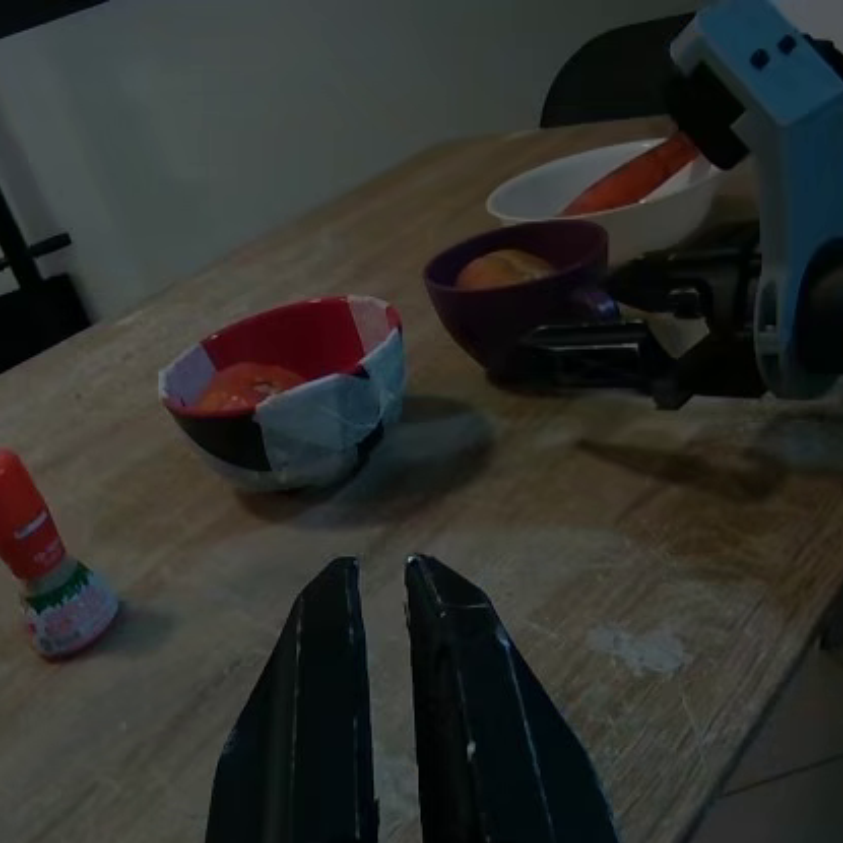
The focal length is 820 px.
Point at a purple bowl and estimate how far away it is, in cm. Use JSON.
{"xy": [490, 319], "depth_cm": 42.3}
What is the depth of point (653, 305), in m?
0.35
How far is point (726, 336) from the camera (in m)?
0.32
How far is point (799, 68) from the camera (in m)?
0.28
